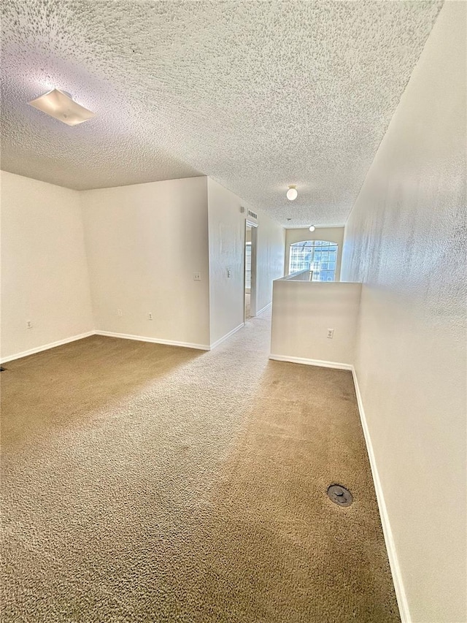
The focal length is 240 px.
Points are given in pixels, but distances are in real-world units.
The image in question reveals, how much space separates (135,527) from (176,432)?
28.5 inches

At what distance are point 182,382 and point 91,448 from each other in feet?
3.59

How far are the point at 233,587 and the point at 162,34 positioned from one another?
2.57 m

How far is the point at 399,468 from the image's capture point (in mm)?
1127

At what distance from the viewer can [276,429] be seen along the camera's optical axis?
79.2 inches

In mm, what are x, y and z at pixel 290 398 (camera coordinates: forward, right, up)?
(2455, 567, -871)

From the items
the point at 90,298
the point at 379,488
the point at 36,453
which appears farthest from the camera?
the point at 90,298

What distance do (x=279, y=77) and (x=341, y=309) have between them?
7.68 ft

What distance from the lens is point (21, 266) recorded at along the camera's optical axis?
11.1 ft

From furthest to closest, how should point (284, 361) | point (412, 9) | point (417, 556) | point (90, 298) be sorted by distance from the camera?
point (90, 298), point (284, 361), point (412, 9), point (417, 556)

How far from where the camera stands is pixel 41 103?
167 centimetres

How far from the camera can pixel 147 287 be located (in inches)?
157

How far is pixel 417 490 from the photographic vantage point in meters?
0.93

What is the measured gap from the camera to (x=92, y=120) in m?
1.99

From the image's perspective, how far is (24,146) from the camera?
2.46 meters

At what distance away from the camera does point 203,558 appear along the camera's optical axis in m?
1.13

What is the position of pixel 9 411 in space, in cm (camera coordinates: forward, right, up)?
(222, -204, -91)

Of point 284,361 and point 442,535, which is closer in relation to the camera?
point 442,535

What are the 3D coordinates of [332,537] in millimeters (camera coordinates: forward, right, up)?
(1224, 494, -1128)

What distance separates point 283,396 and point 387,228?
174 centimetres

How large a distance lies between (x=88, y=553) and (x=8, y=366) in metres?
3.00

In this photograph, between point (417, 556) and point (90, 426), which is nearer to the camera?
point (417, 556)
